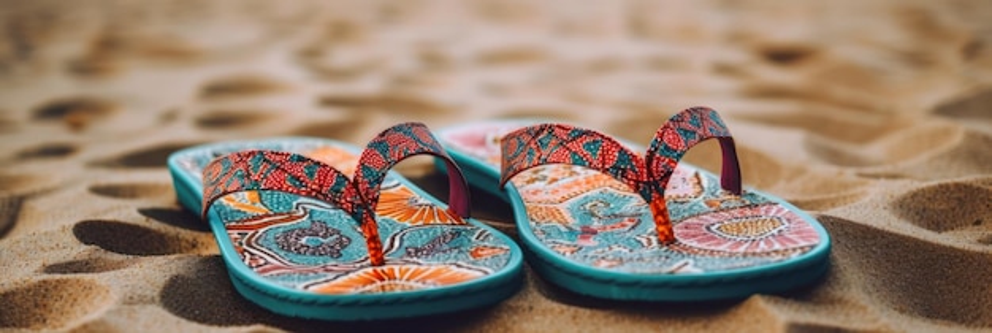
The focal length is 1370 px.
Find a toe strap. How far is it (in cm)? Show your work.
Position in the image: (621, 157)
Edge pixels: (501, 148), (736, 160)
Size in pixels = sqrt((736 - 501)^2 + (160 - 148)^2) = 235 px
Physical size ≈ 8.9 cm
Depth = focal length * physical size / size in pixels = 1370 * 8.9 / 235 = 51.9 cm
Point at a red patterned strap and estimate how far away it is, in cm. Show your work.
Position in the image: (336, 181)
Edge pixels: (203, 178), (463, 178)
Size in pixels = 463 - 203 = 260 px
Physical size ≈ 9.6 cm
Depth = focal length * physical size / size in pixels = 1370 * 9.6 / 260 = 50.6 cm
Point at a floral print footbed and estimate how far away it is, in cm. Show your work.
Position in the image: (629, 224)
Edge pixels: (439, 138), (810, 249)
Size in pixels = sqrt((810 - 439)^2 + (249 - 138)^2) = 387 px
Physical size ≈ 14.8 cm
Depth = focal length * physical size / size in pixels = 1370 * 14.8 / 387 = 52.4 cm
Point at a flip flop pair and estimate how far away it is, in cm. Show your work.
Position in the image: (458, 260)
Edge pixels: (183, 203), (824, 232)
Size in pixels = sqrt((824 - 183)^2 + (232 - 203)^2) = 642 px
Physical size ≈ 23.9 cm
Depth = focal length * physical size / size in pixels = 1370 * 23.9 / 642 = 51.0 cm
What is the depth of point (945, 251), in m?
0.515
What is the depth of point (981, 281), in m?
0.501
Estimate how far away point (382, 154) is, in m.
0.510
